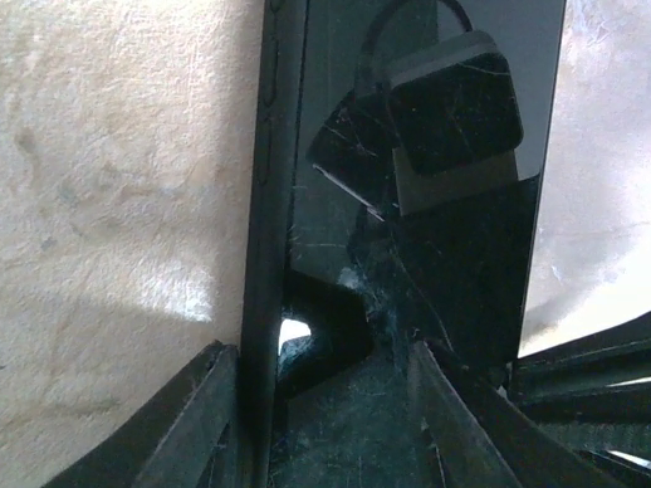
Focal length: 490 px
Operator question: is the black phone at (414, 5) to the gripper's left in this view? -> nope
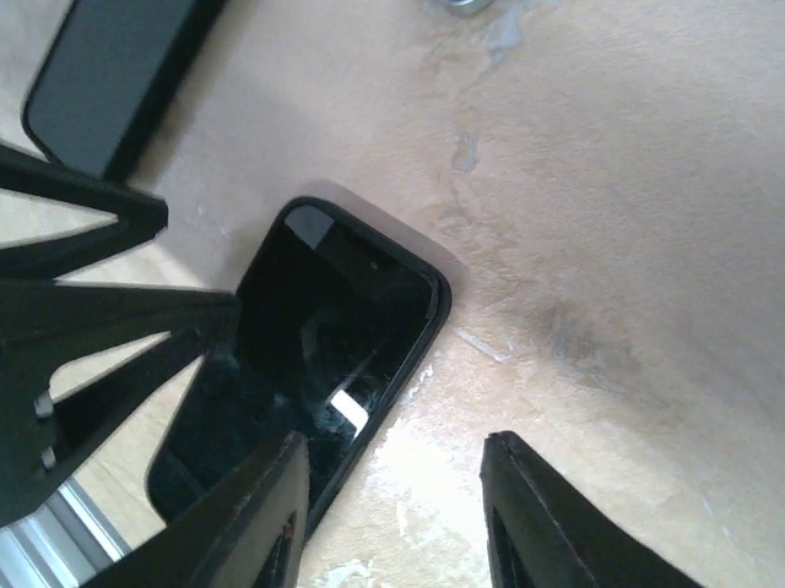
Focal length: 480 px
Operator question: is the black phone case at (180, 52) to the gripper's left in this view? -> yep
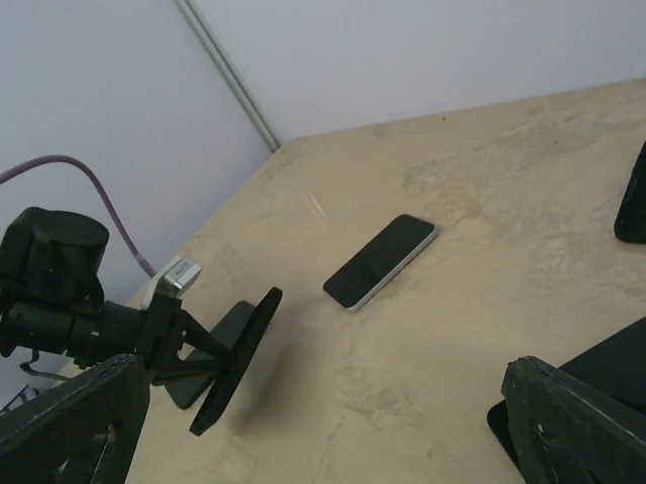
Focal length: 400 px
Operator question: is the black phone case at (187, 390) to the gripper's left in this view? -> yep
